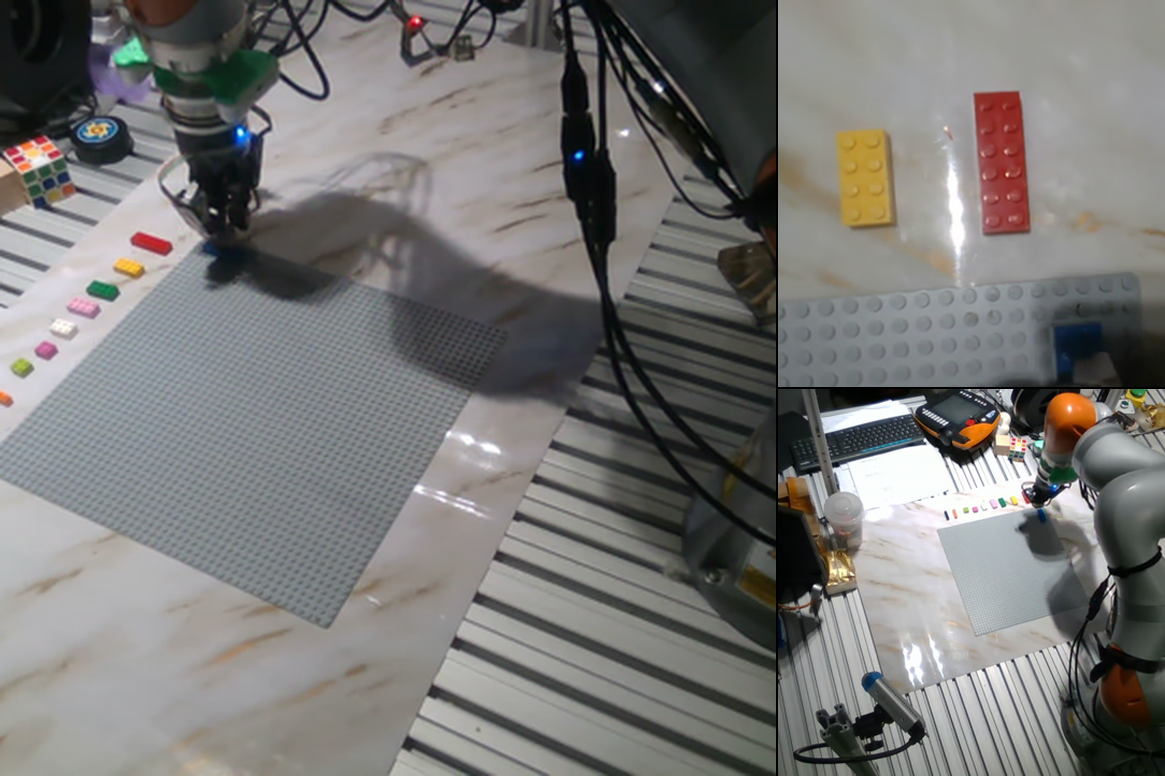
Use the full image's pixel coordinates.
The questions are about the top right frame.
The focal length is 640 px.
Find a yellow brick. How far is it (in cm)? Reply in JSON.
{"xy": [865, 179], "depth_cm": 21.7}
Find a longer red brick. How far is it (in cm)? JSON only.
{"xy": [1001, 163], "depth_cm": 22.2}
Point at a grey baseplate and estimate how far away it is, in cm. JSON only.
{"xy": [789, 370], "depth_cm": 21.8}
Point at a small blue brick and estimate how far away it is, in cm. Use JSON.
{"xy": [1076, 342], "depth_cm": 20.5}
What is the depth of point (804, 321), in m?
0.219
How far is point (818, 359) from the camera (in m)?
0.219
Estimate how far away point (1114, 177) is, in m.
0.230
